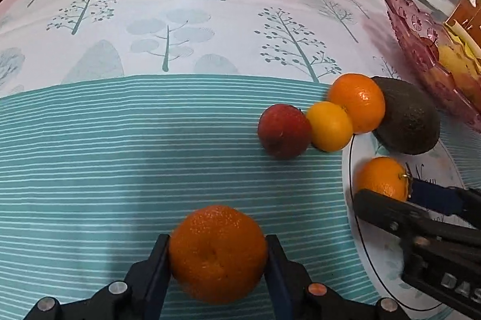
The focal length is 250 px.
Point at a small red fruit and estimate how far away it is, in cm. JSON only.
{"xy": [283, 126], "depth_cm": 13.1}
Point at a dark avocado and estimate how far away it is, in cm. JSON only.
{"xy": [409, 128], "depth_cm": 13.8}
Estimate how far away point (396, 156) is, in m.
0.174
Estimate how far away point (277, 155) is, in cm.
14.6
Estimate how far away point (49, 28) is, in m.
0.194
